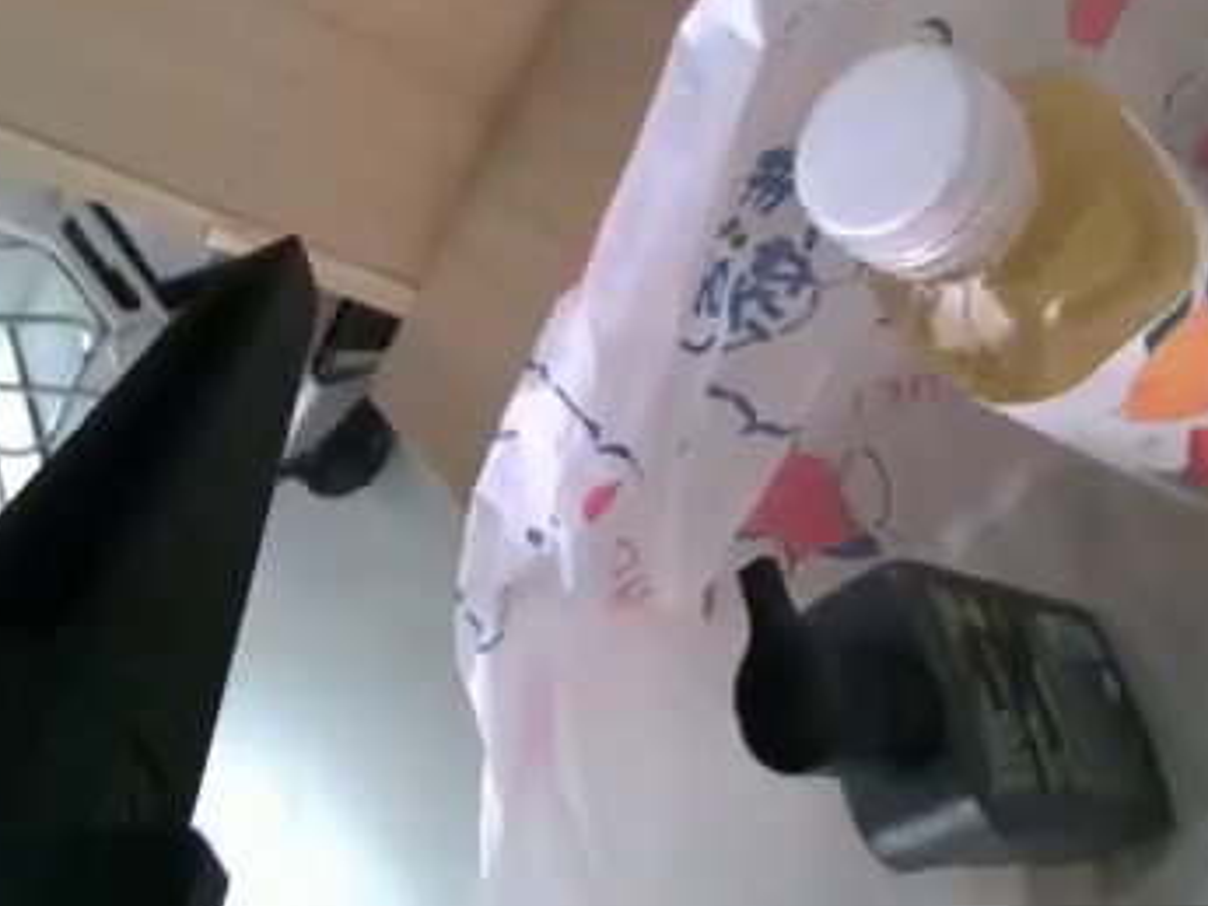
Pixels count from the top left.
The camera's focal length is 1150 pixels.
> From what you can see on screen, is the bottle up or down from the white cap @ (919,169)?
down
> Does the bottle need moving right or left to be centred horizontally in the frame?
left
> Based on the image, is the white cap @ (919,169) more than 2 centimeters across?
Yes.
> Must the white cap @ (919,169) go left or right to be in the horizontal centre of the picture?
left
